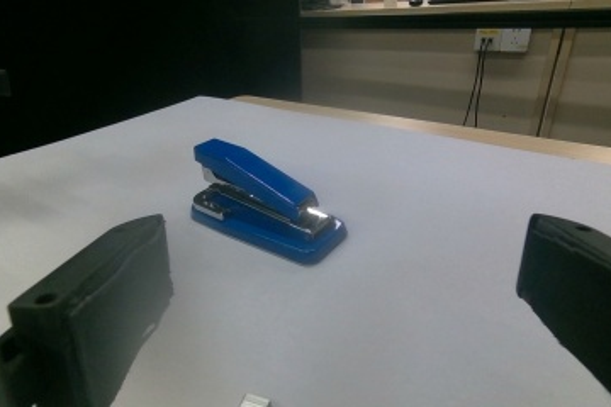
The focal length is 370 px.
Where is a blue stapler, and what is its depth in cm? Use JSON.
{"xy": [257, 206], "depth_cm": 28.0}
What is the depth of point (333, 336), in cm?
19.9
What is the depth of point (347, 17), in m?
1.462
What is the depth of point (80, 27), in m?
0.791
